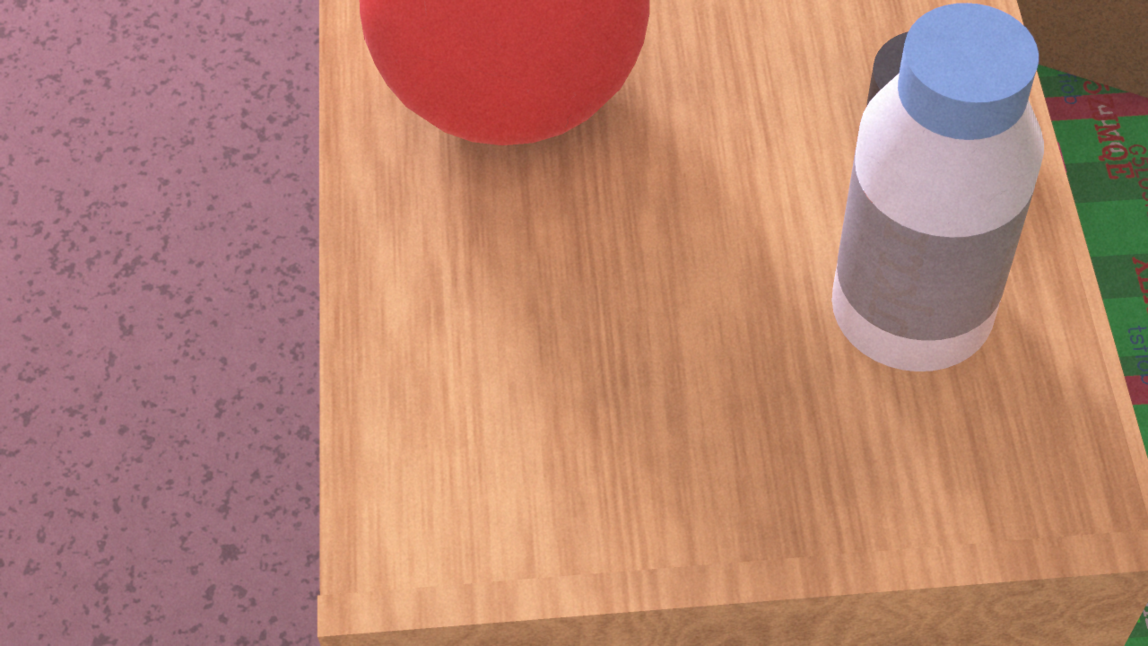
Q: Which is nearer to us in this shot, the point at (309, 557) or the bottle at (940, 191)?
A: bottle at (940, 191)
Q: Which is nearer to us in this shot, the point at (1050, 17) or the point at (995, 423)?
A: point at (995, 423)
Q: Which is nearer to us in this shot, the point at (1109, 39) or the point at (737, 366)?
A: point at (737, 366)
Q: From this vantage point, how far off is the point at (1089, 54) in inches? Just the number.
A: 35.0
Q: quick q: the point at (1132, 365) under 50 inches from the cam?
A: yes
